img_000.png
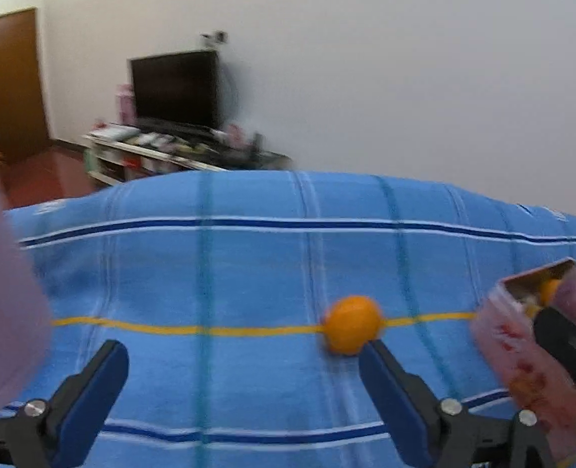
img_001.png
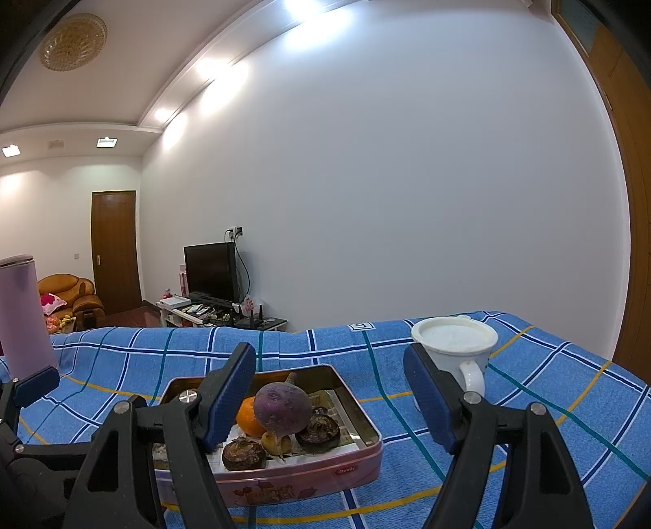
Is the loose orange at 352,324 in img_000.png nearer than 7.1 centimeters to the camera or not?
nope
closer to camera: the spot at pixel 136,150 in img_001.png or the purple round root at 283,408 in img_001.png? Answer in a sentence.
Of the spot at pixel 136,150 in img_001.png and the purple round root at 283,408 in img_001.png, the lower depth value goes to the purple round root at 283,408 in img_001.png.
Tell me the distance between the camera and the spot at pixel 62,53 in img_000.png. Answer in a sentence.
The spot at pixel 62,53 in img_000.png sits 225.4 centimeters from the camera.
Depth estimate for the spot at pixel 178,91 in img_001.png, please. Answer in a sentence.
The spot at pixel 178,91 in img_001.png lies at roughly 192.0 centimeters from the camera.
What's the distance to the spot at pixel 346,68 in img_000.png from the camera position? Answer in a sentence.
The depth at the spot at pixel 346,68 in img_000.png is 119.1 centimeters.
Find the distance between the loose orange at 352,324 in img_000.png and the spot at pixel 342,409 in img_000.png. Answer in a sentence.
Taking depth into account, the loose orange at 352,324 in img_000.png and the spot at pixel 342,409 in img_000.png are 5.1 centimeters apart.
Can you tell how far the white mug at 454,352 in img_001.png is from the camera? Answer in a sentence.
The white mug at 454,352 in img_001.png appears at a camera distance of 20.4 centimeters.
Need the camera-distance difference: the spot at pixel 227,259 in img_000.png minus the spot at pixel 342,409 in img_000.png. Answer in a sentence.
Measured from the camera, the spot at pixel 227,259 in img_000.png sits behind the spot at pixel 342,409 in img_000.png by 6.2 centimeters.
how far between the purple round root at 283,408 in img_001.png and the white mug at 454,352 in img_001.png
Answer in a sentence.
From the purple round root at 283,408 in img_001.png to the white mug at 454,352 in img_001.png it is 16.0 centimeters.
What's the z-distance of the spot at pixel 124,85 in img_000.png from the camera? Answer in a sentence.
The distance from the camera to the spot at pixel 124,85 in img_000.png comes out to 182.7 centimeters.
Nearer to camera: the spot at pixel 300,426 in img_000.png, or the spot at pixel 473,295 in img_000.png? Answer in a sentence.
Measured from the camera, the closer of the spot at pixel 300,426 in img_000.png and the spot at pixel 473,295 in img_000.png is the spot at pixel 300,426 in img_000.png.
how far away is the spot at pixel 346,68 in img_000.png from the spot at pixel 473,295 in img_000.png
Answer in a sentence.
The vector from the spot at pixel 473,295 in img_000.png to the spot at pixel 346,68 in img_000.png has a length of 122.8 centimeters.
